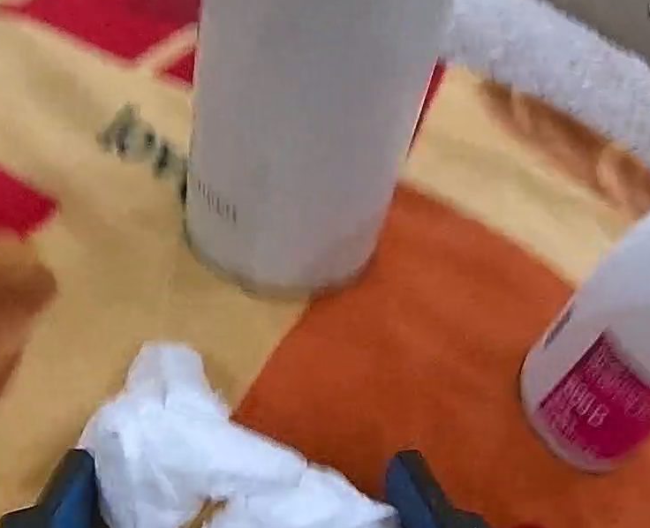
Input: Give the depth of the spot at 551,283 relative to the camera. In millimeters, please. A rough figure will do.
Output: 196 millimetres or so.
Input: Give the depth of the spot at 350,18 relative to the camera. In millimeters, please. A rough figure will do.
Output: 113 millimetres or so.
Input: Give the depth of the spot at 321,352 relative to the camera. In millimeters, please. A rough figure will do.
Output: 152 millimetres or so.
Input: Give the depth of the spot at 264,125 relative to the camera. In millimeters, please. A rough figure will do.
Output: 136 millimetres or so.
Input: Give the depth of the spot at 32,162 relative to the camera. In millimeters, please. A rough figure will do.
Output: 183 millimetres or so.
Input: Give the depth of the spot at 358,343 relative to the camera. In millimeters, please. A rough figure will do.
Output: 157 millimetres or so.
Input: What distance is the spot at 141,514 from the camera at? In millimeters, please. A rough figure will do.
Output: It's roughly 88 millimetres from the lens.
